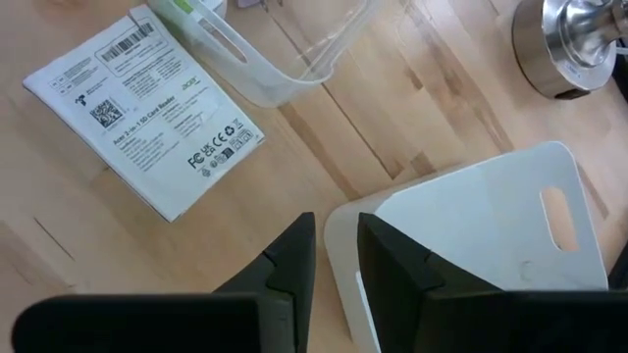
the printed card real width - 4.5in
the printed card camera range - 7.8in
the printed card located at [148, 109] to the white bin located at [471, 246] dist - 11.1in
